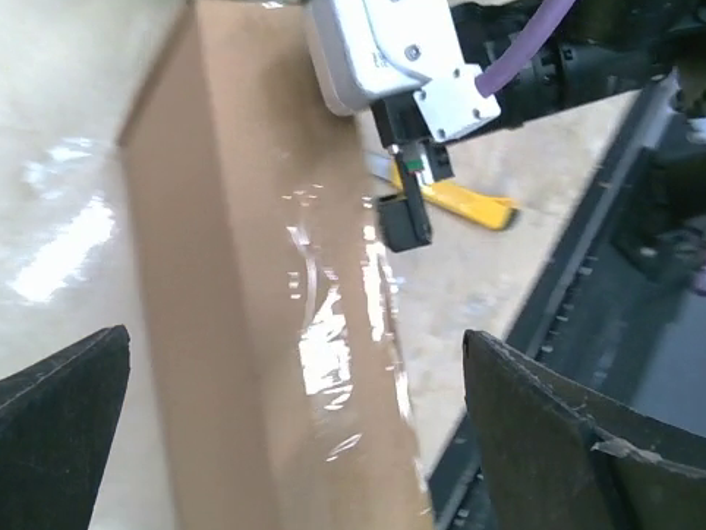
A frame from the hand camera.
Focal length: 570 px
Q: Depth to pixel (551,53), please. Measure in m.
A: 0.247 meters
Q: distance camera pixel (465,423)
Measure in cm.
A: 46.8 centimeters
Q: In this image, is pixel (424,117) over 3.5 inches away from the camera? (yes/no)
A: yes
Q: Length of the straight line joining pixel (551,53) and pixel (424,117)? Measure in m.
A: 0.098 meters
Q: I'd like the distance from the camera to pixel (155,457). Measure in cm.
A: 35.2 centimeters
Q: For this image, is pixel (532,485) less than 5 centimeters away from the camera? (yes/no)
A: no
